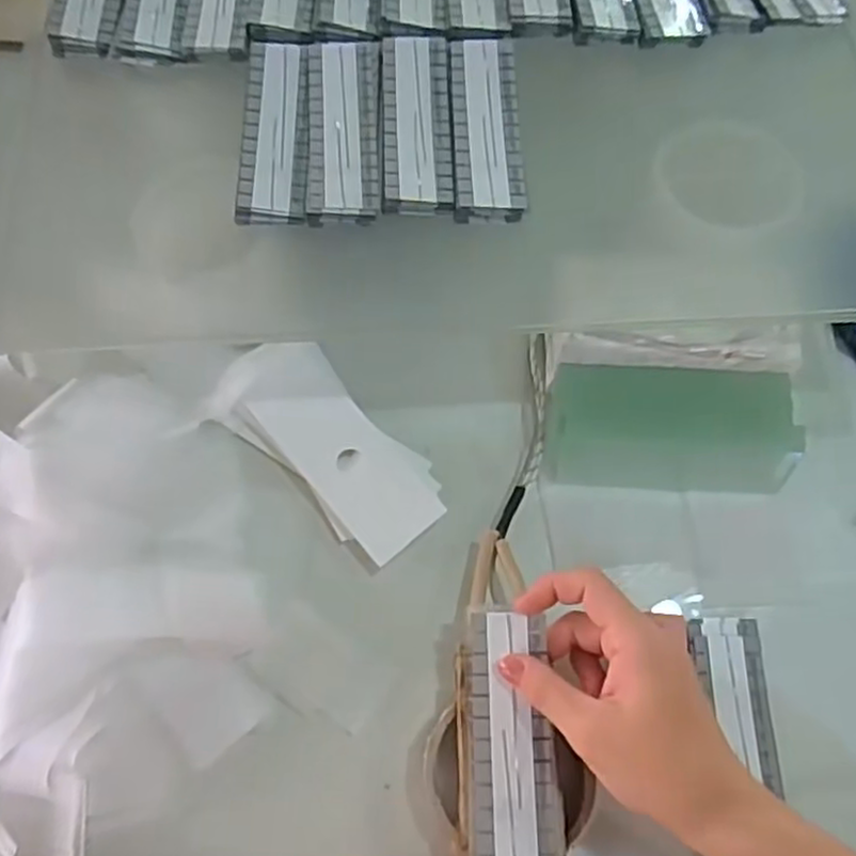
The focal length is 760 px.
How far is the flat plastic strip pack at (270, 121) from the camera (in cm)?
45.5
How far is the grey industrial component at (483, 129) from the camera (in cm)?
45.5
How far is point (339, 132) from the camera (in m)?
0.451
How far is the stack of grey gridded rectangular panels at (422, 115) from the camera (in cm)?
45.4
